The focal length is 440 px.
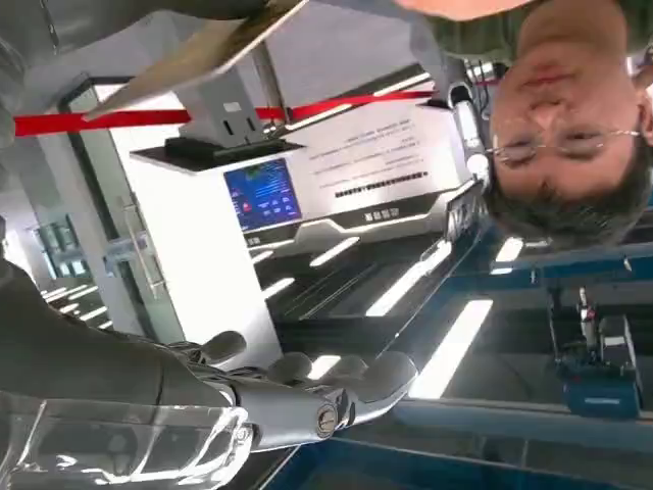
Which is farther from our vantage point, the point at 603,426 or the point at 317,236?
the point at 317,236

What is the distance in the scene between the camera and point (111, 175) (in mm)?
3038

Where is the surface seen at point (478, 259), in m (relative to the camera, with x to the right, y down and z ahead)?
(1.448, 0.144, 4.331)

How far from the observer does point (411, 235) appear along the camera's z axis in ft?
20.51

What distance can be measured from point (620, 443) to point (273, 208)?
5.57 m

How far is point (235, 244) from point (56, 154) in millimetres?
1538

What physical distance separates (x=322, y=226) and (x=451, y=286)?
335.1 centimetres

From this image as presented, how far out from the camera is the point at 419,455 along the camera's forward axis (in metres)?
2.19

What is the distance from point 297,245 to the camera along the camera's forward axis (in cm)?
668.7

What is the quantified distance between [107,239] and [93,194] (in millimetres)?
356

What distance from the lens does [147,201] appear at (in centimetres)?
301.1

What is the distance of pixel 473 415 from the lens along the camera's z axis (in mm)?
2383

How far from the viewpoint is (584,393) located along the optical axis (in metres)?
2.12

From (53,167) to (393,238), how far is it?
4.37m

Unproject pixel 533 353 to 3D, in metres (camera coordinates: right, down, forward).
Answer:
(1.484, 0.786, 3.252)

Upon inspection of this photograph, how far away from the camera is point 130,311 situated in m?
3.37

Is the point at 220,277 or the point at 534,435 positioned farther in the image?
the point at 220,277

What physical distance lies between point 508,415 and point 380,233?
14.125 ft

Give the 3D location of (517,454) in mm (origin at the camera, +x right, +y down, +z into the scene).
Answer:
(982, 1083, 2310)

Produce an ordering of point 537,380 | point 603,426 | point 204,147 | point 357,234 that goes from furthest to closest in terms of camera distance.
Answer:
1. point 357,234
2. point 537,380
3. point 603,426
4. point 204,147

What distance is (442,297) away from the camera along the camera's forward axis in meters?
3.81

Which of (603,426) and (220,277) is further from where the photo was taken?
(220,277)

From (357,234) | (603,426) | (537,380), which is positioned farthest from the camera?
(357,234)
